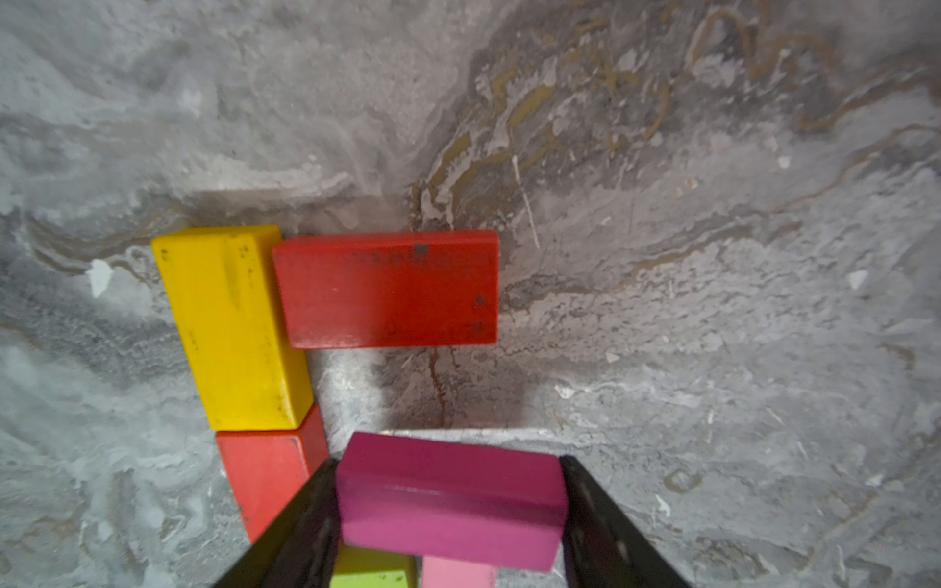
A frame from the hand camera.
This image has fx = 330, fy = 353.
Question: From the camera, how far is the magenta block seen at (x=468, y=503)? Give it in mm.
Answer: Roughly 83 mm.

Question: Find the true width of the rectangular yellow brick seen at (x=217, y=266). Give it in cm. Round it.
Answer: Roughly 3 cm.

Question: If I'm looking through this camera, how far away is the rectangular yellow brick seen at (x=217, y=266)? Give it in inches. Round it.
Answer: Roughly 4 in.

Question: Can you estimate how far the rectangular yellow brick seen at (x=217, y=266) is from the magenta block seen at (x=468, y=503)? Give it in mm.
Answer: Roughly 89 mm.

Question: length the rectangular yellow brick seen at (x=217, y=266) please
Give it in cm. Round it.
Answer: Roughly 6 cm.

